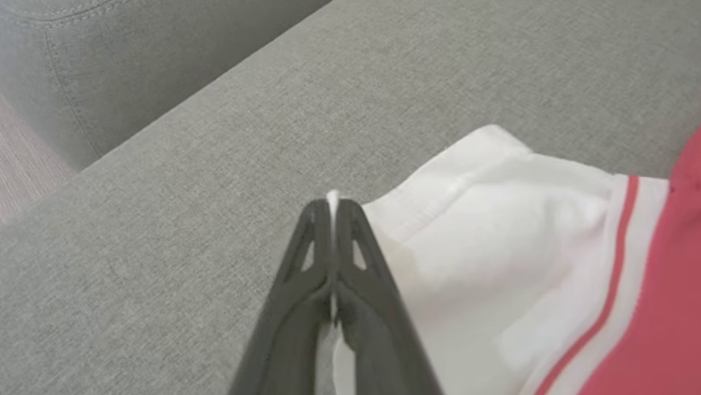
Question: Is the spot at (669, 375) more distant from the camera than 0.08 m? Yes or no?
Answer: Yes.

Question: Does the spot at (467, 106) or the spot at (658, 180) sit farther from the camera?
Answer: spot at (467, 106)

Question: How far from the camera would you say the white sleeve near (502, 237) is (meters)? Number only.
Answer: 0.151

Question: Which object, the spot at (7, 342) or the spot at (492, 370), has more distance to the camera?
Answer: spot at (7, 342)

